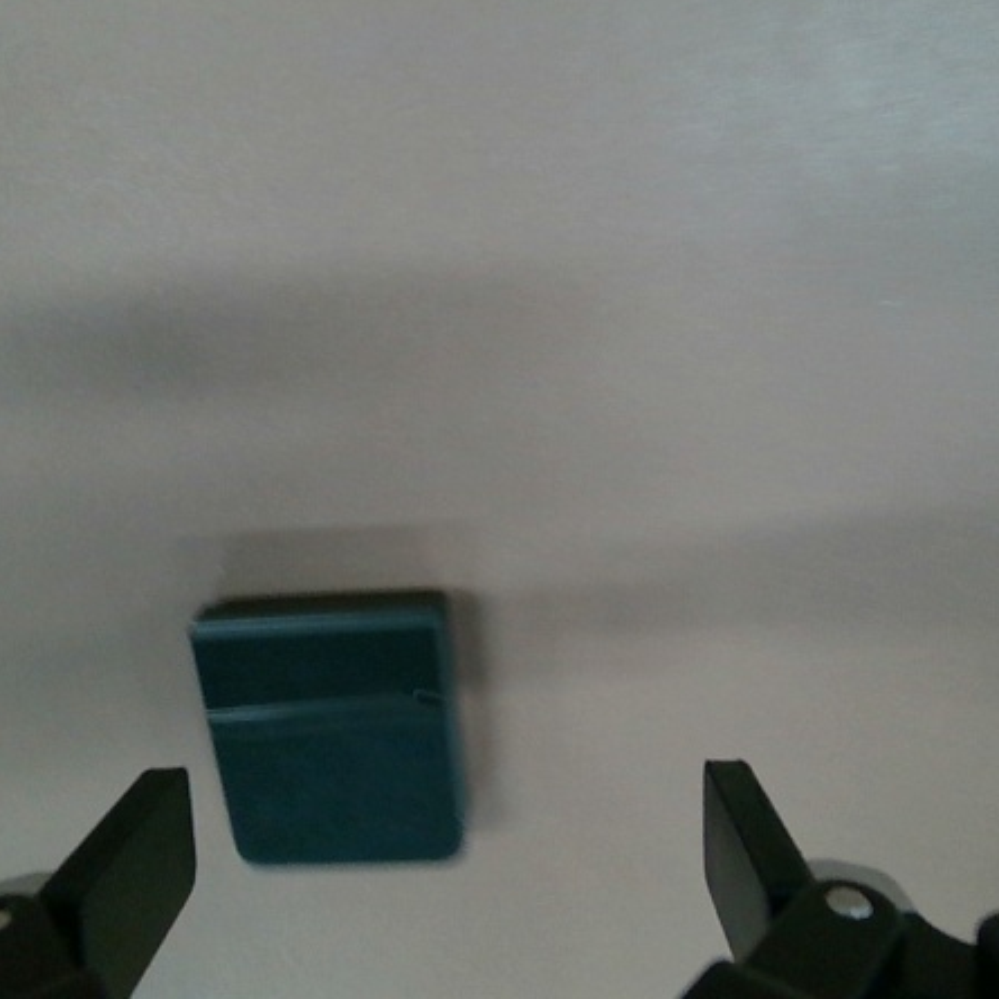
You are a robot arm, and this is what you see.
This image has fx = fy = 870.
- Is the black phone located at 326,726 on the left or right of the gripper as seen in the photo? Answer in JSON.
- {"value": "left"}
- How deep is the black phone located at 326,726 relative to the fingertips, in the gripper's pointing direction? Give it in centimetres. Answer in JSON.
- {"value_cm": 7.6}
